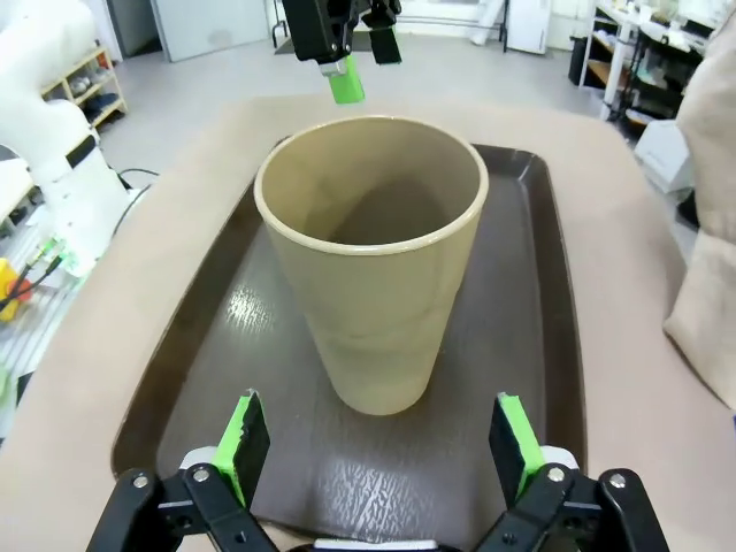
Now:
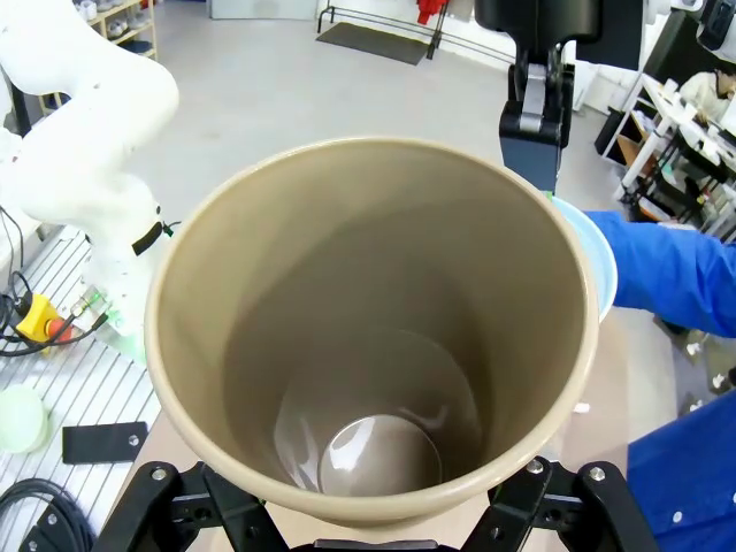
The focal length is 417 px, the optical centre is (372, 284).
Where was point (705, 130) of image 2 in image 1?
[667, 27]
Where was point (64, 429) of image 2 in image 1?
[19, 379]
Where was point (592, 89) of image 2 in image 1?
[552, 29]
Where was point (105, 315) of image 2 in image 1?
[58, 258]
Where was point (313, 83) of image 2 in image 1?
[278, 89]
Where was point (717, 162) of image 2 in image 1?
[687, 50]
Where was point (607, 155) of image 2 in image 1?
[584, 84]
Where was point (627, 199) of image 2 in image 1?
[614, 116]
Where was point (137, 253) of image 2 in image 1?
[72, 166]
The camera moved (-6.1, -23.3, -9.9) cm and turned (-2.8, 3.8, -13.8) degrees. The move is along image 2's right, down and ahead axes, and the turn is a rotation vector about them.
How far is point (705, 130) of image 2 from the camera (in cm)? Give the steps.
Match in image 1: (667, 27)
Lens distortion: too large to triangulate
Estimated depth ≈ 185.3 cm
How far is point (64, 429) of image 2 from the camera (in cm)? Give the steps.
Match in image 1: (19, 379)
Lens distortion: too large to triangulate
Estimated depth ≈ 48.7 cm
